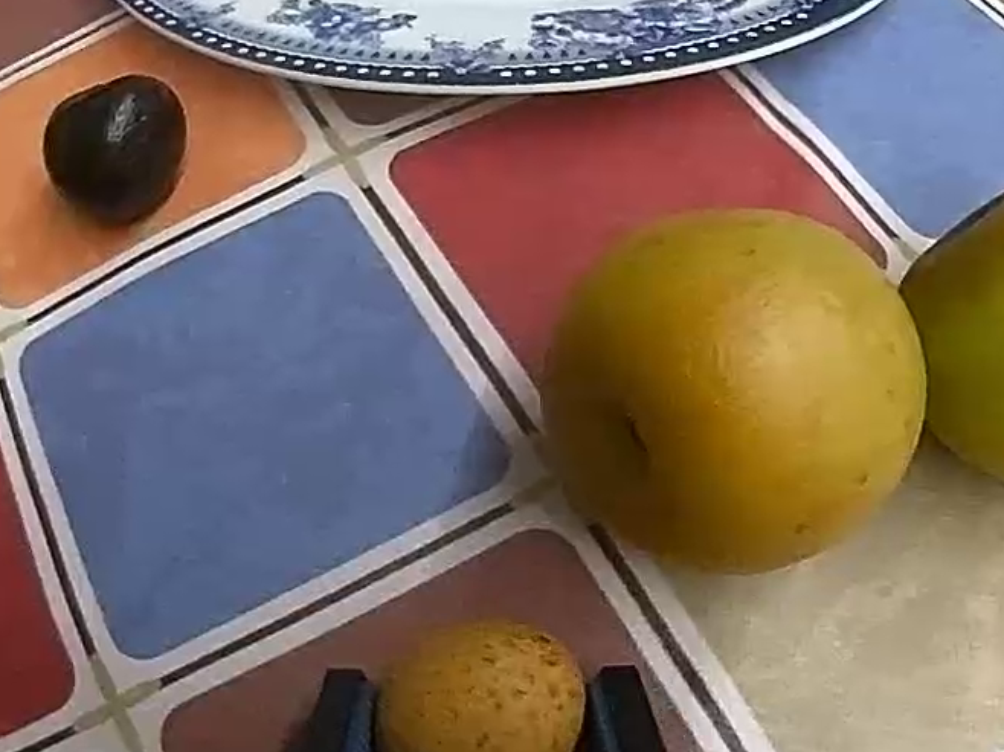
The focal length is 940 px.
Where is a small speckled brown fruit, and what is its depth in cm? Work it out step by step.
Position in the image: (485, 703)
Edge pixels: (377, 723), (580, 723)
Apparent size = 580 − 377 = 203 px
Real size ≈ 2.5 cm
Depth = focal length × real size ÷ apparent size = 940 × 2.5 ÷ 203 = 11.6 cm
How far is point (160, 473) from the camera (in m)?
0.147
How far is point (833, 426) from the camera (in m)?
0.100
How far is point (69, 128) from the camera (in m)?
0.154
